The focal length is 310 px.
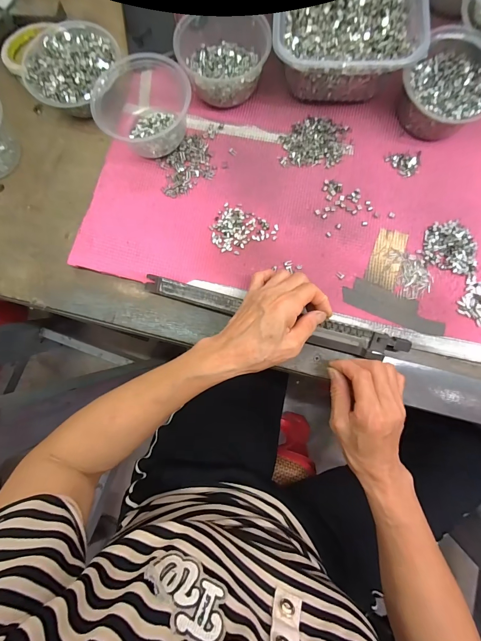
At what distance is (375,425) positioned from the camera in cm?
28.8

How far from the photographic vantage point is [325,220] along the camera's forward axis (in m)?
0.388

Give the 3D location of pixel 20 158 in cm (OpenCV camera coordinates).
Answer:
(-30.1, -22.2, 42.4)

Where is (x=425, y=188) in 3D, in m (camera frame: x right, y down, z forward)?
(0.235, -0.167, 0.392)

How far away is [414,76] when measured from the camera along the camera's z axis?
0.376 m

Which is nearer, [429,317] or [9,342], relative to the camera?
[429,317]

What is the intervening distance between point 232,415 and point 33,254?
41.3 cm

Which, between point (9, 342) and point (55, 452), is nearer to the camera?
point (55, 452)

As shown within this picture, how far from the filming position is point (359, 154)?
1.316ft

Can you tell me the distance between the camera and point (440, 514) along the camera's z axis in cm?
50.9

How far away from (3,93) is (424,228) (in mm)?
597

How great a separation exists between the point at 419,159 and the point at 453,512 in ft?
1.768

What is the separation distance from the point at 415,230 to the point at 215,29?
380 millimetres

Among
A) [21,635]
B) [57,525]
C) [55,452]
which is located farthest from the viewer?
[55,452]

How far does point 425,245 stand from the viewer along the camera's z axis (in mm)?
377

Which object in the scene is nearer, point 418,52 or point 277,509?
point 418,52

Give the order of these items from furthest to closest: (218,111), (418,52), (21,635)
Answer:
1. (218,111)
2. (418,52)
3. (21,635)

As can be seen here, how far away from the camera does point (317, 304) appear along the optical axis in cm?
33.1

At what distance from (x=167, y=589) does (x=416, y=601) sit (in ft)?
0.826

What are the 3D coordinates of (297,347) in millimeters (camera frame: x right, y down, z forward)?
(56, 27, 306)

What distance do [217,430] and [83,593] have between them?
38.2 cm

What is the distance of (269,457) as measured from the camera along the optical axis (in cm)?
57.5

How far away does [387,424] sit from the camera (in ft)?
0.955
